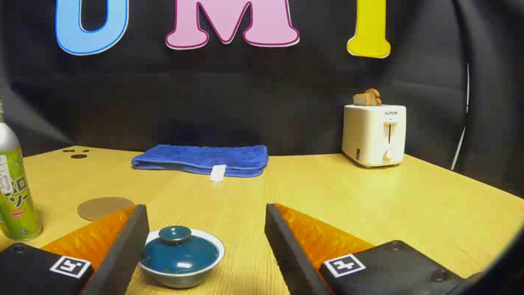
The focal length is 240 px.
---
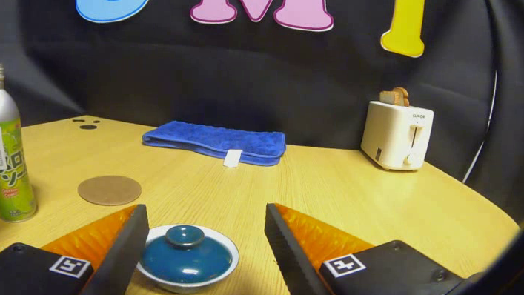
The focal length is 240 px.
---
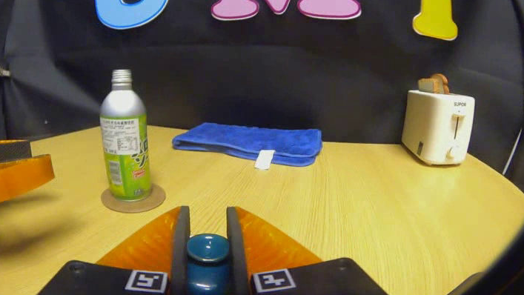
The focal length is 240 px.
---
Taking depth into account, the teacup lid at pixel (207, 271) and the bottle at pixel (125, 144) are 0.24 metres apart.
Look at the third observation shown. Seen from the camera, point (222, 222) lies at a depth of 0.29 metres.
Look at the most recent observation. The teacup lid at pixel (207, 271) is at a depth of 0.09 metres.
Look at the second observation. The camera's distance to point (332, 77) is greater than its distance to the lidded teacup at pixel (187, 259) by 0.48 metres.
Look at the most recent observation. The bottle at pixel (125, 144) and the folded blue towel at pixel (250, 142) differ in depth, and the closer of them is the bottle.
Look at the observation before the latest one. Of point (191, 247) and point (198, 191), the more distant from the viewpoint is point (198, 191).
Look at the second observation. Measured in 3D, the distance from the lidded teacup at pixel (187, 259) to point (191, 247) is 0.01 metres.
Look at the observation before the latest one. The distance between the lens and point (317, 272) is 0.09 metres.
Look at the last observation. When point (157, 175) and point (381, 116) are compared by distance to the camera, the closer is point (157, 175).
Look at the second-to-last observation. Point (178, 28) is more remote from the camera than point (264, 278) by 0.33 metres.
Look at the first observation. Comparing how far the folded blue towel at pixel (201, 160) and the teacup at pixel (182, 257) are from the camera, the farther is the folded blue towel.
